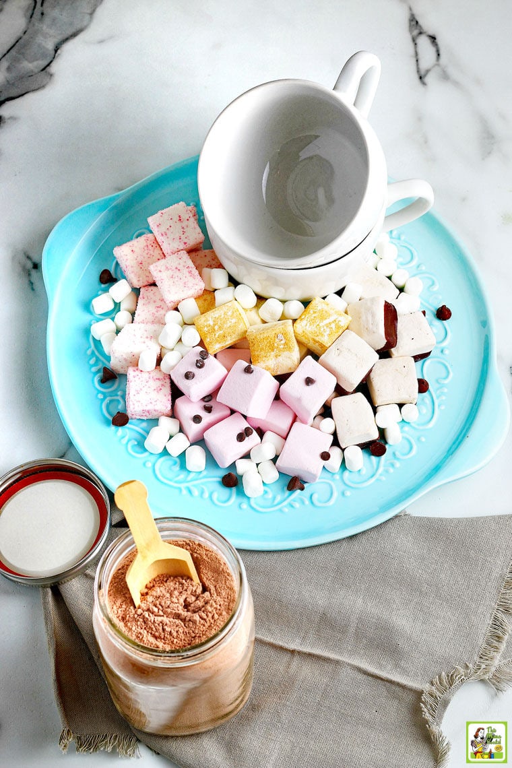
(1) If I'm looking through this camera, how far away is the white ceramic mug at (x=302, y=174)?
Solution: 27.6 inches
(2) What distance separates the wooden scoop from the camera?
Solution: 19.9 inches
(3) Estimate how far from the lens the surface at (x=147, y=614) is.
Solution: 20.0 inches
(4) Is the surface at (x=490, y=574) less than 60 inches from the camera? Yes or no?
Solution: yes
